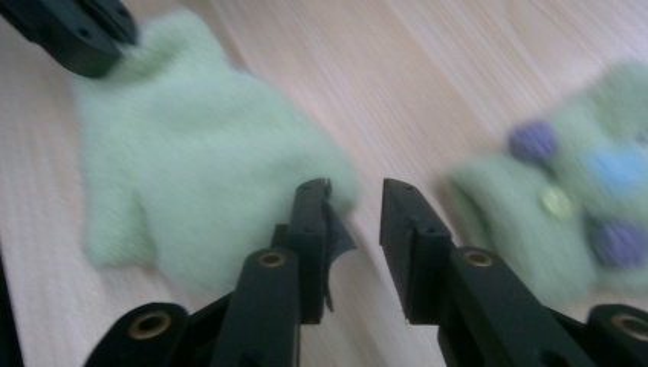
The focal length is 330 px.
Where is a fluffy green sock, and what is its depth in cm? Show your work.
Location: (204, 149)
Edges: (85, 238), (279, 93)
Apparent size = √((279 - 85)² + (238 - 93)²) = 242 px
True size ≈ 7.2 cm
Depth = focal length · true size / apparent size = 330 · 7.2 / 242 = 9.8 cm
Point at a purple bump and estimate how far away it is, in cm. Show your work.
Location: (532, 138)
Edges: (533, 123), (533, 162)
Apparent size = 162 - 123 = 39 px
True size ≈ 1.5 cm
Depth = focal length · true size / apparent size = 330 · 1.5 / 39 = 12.7 cm
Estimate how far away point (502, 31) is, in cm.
16.9
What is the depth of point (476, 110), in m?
0.15
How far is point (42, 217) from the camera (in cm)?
12.1
